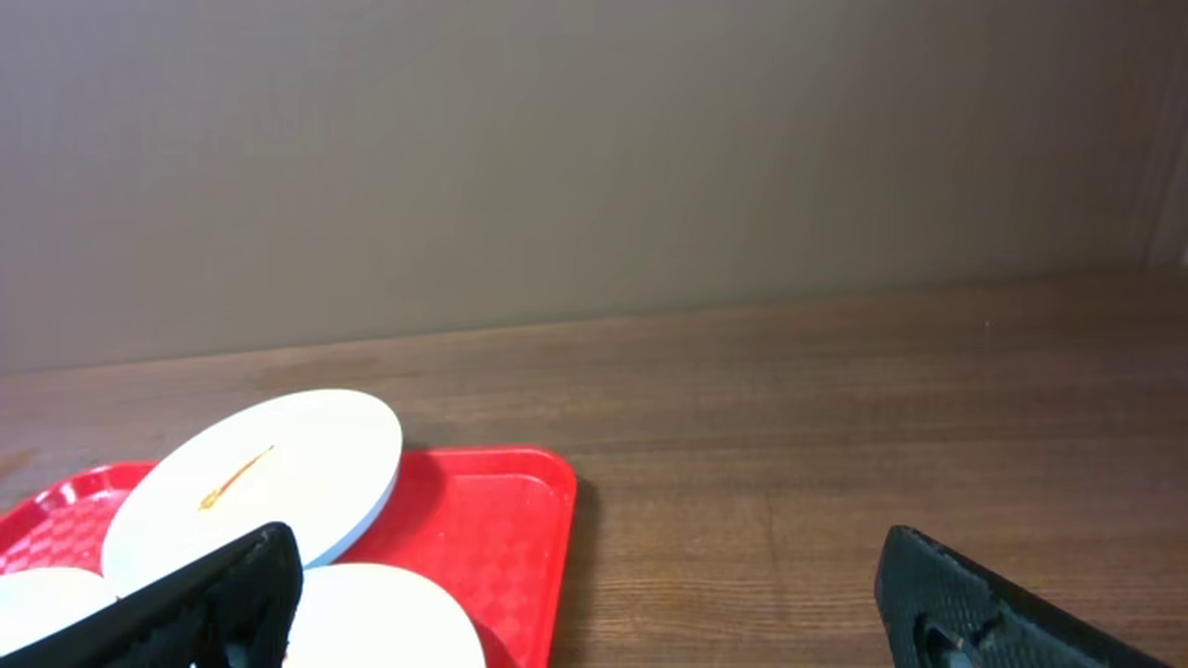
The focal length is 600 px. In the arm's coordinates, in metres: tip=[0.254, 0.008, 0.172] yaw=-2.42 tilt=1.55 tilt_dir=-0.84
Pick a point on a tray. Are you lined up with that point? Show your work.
Tray: pixel (472, 522)
Going straight down, the gripper lands: below the picture
Error right in the picture ≈ -0.097 m
Error up in the picture ≈ 0.213 m
Picture right, in the arm's axes = (cos(yaw), sin(yaw)) = (cos(-2.42), sin(-2.42)) = (-0.751, -0.661)
Picture up, in the arm's axes = (-sin(yaw), cos(yaw)) = (0.661, -0.751)
Move = error right · picture right + error up · picture up = -0.097 · (-0.751, -0.661) + 0.213 · (0.661, -0.751) = (0.214, -0.096) m
Target = tip + move = (0.254, 0.008) + (0.214, -0.096) = (0.468, -0.088) m
Distance to move = √(0.214² + (-0.096)²) = 0.235 m
Lined up (within 0.02 m)? 0.235 ≥ 0.02, so no
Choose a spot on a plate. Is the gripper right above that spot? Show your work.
Plate: pixel (294, 464)
Going straight down, the gripper lands: below the picture
Error right in the picture ≈ -0.236 m
Error up in the picture ≈ 0.273 m
Picture right, in the arm's axes = (cos(yaw), sin(yaw)) = (cos(-2.42), sin(-2.42)) = (-0.751, -0.661)
Picture up, in the arm's axes = (-sin(yaw), cos(yaw)) = (0.661, -0.751)
Move = error right · picture right + error up · picture up = -0.236 · (-0.751, -0.661) + 0.273 · (0.661, -0.751) = (0.358, -0.049) m
Target = tip + move = (0.254, 0.008) + (0.358, -0.049) = (0.612, -0.041) m
Distance to move = √(0.358² + (-0.049)²) = 0.361 m
Lined up (within 0.02 m)? 0.361 ≥ 0.02, so no
